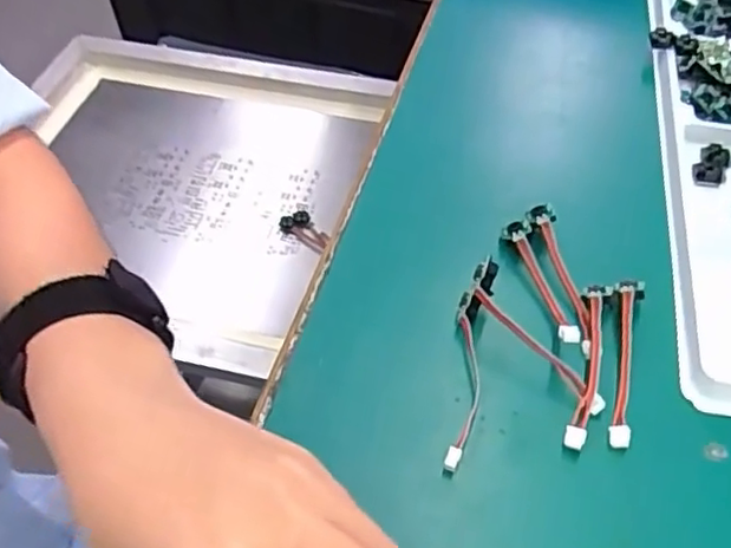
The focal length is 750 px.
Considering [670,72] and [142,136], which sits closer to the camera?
[670,72]

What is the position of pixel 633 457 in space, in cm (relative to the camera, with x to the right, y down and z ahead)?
(11.3, 7.7, 31.1)

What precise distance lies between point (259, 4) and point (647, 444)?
0.884 m

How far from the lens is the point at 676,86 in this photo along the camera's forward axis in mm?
453

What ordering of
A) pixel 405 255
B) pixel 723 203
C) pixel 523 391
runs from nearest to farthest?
pixel 523 391, pixel 723 203, pixel 405 255

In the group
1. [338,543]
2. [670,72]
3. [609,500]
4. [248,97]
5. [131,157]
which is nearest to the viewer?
[338,543]

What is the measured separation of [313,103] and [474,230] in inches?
17.41

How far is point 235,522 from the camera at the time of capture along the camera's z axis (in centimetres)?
22.4

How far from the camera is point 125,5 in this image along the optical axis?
1096 mm

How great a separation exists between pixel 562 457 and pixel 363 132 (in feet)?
1.982

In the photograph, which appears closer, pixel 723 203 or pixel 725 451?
pixel 725 451

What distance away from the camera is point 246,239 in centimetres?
75.9

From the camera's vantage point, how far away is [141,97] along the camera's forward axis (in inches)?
36.23

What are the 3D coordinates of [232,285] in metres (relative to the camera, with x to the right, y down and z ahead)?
(-0.128, 0.011, 0.727)

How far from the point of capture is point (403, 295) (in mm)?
545

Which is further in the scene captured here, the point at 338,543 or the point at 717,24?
the point at 717,24

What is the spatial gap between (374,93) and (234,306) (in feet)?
1.054

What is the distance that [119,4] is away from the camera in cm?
109.8

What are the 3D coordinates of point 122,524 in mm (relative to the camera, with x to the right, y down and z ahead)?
(-75, 77, 235)

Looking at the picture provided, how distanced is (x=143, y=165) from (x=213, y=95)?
15.0 cm

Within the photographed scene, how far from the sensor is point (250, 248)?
751 millimetres

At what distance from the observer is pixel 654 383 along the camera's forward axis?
33.7 cm

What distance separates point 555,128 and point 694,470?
21.6 centimetres
